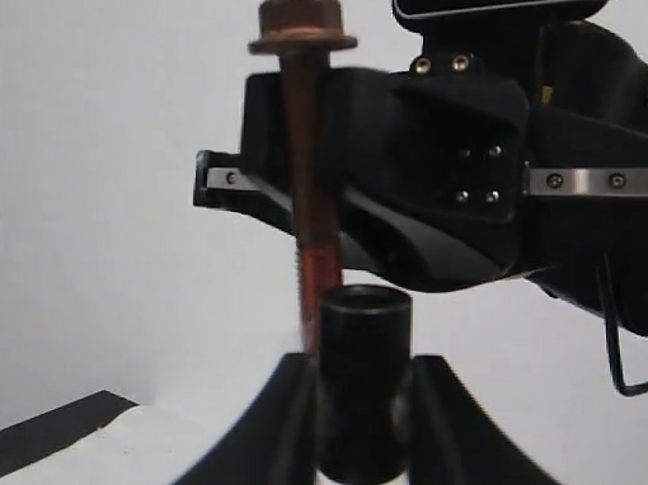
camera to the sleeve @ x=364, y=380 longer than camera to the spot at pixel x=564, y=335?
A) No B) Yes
A

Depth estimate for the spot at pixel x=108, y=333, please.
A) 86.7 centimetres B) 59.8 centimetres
A

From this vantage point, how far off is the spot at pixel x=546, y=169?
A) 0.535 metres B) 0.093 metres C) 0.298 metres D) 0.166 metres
D

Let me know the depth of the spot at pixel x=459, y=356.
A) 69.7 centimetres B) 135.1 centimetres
A

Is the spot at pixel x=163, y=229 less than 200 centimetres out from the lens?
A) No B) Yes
B

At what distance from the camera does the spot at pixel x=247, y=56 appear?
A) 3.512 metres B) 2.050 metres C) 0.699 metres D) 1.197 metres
C

